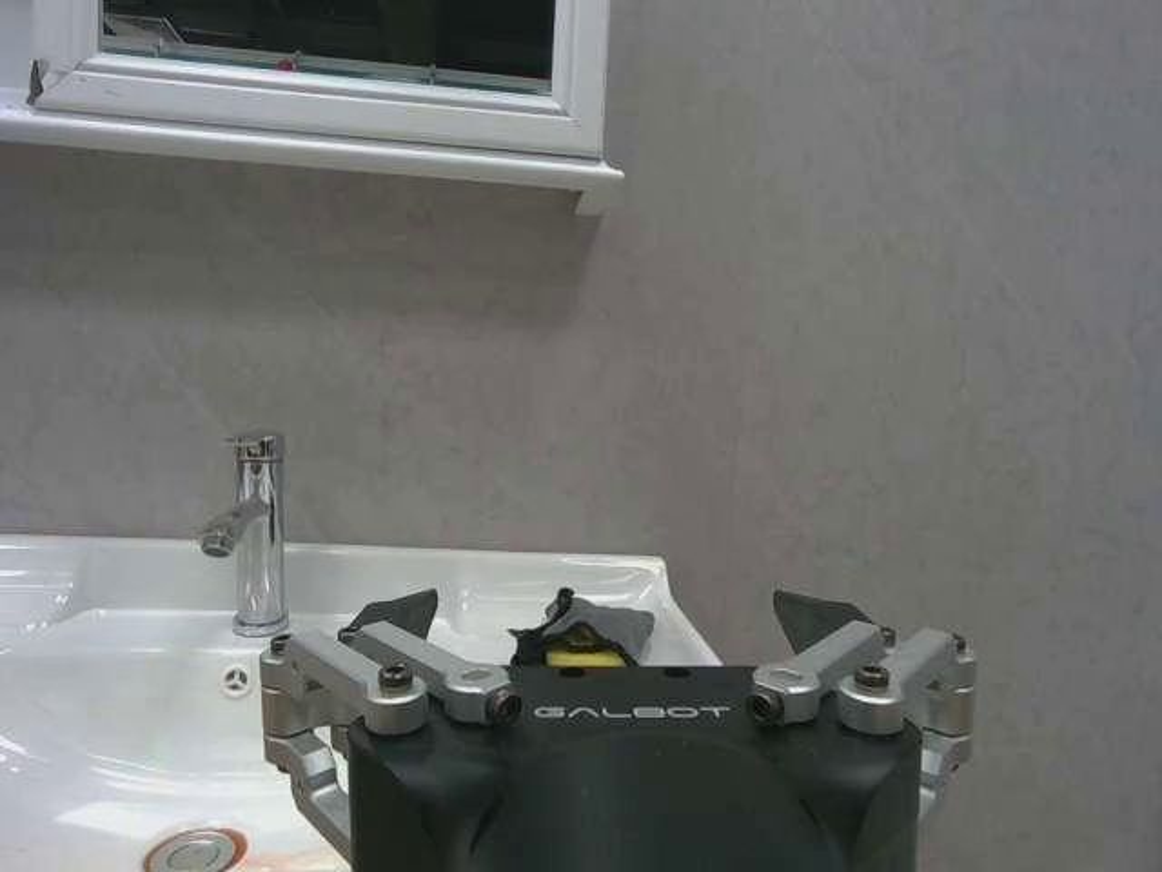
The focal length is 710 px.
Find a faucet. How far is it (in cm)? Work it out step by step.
Pixel: (256, 445)
Edges: (240, 435), (244, 635)
Size in the image = sqrt((244 - 240)^2 + (635 - 435)^2) = 200 px
True size ≈ 18.9 cm
Distance from the camera = focal length * true size / size in the image = 710 * 18.9 / 200 = 67.1 cm
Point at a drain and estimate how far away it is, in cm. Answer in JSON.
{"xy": [211, 845], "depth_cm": 54.4}
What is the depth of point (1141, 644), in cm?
82.9
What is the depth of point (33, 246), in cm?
68.4
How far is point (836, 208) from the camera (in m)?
0.762
